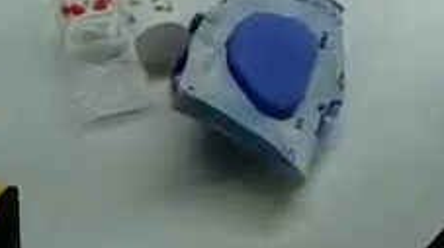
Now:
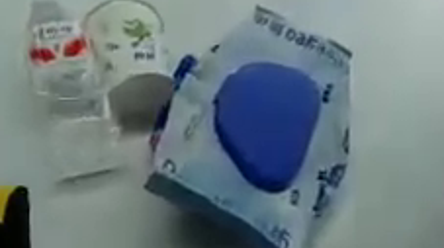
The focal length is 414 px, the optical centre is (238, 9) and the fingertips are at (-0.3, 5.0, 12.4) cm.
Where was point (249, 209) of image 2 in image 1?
[260, 130]
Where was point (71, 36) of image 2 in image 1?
out of view
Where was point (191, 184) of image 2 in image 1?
[214, 103]
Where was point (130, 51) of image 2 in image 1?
[150, 6]
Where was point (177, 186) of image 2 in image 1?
[202, 104]
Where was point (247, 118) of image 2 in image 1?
[255, 58]
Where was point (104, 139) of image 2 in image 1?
[130, 81]
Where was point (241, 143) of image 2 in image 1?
[251, 78]
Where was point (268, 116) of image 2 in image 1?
[273, 57]
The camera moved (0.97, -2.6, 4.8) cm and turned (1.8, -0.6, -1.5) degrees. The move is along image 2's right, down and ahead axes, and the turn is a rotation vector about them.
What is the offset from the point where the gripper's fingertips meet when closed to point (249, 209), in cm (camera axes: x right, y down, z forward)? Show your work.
In image 1: (260, 130)
Lens distortion: too large to triangulate
Estimated depth ≈ 22.7 cm
Right of the camera ≈ 0.7 cm
Down from the camera ≈ 12.0 cm
From the fingertips = (right, down, depth) - fingertips = (0.7, 12.0, 22.7) - (-0.3, 5.0, 12.4) = (1.0, 7.0, 10.3) cm
Between the fingers? no
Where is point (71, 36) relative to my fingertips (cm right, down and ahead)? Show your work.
In image 1: out of view, so can't triangulate
Estimated depth ≈ 30.0 cm
Right of the camera ≈ -12.8 cm
Down from the camera ≈ 2.0 cm
From the fingertips = (right, down, depth) - fingertips = (-12.8, 2.0, 30.0) - (-0.3, 5.0, 12.4) = (-12.5, -3.0, 17.6) cm
Between the fingers? no
